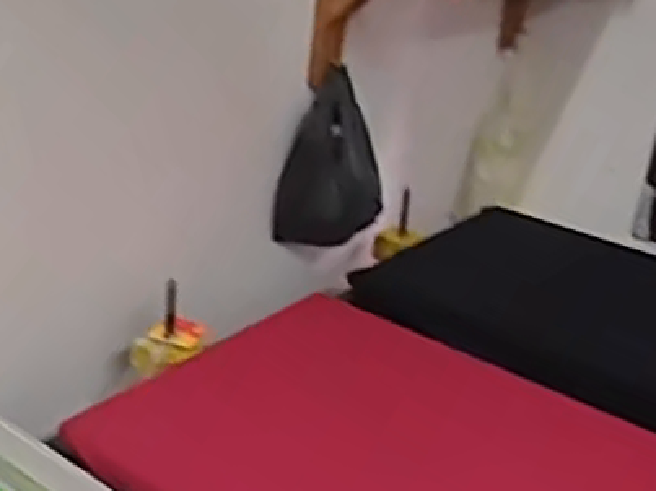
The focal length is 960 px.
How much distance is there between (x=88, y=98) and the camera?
42.64 inches

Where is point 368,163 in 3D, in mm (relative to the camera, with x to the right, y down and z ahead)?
(56, -114, 1319)

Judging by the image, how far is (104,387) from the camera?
122.0cm

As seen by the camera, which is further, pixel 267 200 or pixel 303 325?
pixel 267 200

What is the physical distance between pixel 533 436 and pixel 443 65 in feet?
2.75

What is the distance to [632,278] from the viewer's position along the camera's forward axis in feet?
4.82

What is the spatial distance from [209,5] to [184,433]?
1.562 feet

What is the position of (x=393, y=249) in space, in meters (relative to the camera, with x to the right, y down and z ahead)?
(0.100, 0.006, 1.468)

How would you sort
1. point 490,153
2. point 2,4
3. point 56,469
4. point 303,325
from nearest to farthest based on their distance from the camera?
point 56,469, point 2,4, point 303,325, point 490,153

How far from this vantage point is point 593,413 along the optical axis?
101.1cm

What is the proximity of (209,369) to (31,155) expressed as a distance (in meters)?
0.32

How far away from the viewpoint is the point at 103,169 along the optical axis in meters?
1.15

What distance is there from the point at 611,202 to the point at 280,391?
939 mm

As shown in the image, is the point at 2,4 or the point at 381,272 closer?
the point at 2,4

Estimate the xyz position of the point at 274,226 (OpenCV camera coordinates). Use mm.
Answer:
(-77, -27, 1378)

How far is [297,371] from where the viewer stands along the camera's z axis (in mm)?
1090

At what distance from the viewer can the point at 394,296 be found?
1313 millimetres

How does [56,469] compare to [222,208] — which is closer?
[56,469]

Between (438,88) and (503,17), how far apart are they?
179mm

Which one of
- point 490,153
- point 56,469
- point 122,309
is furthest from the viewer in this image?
point 490,153

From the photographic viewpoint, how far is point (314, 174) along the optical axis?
4.432 feet

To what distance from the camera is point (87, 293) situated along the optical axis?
1.20 metres

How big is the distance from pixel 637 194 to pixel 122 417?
1107 mm
